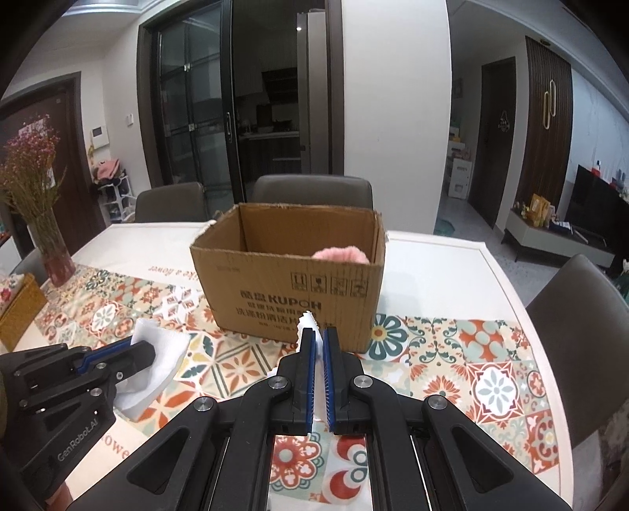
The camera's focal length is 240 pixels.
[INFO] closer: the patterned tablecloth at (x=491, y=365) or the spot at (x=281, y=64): patterned tablecloth at (x=491, y=365)
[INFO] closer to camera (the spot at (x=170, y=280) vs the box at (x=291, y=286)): box at (x=291, y=286)
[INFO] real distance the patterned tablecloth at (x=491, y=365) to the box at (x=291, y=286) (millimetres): 313
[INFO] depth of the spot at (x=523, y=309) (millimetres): 348
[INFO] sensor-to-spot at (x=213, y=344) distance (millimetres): 330
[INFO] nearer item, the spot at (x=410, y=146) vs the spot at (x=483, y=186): spot at (x=410, y=146)
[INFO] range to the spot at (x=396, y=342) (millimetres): 329
